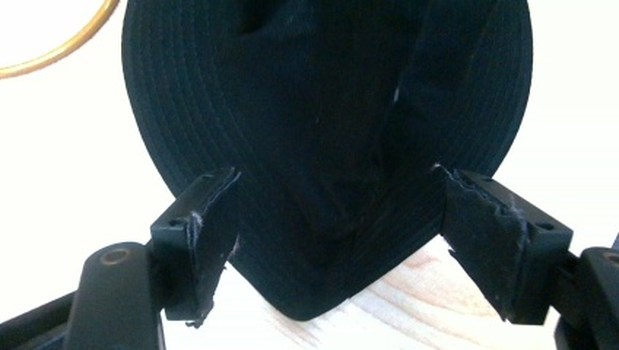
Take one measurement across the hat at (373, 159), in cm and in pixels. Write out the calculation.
True span ≈ 20.8 cm
Edges: (154, 159), (501, 159)
Span in pixels = 501 − 154 = 347 px
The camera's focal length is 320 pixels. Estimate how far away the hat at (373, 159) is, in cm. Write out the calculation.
Depth = focal length × true span / span in pixels = 320 × 20.8 / 347 = 19.2 cm
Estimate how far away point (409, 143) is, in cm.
18.4
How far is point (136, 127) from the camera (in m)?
0.181
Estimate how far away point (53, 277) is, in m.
0.168
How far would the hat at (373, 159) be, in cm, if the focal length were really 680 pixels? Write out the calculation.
Depth = focal length × true span / span in pixels = 680 × 20.8 / 347 = 40.8 cm
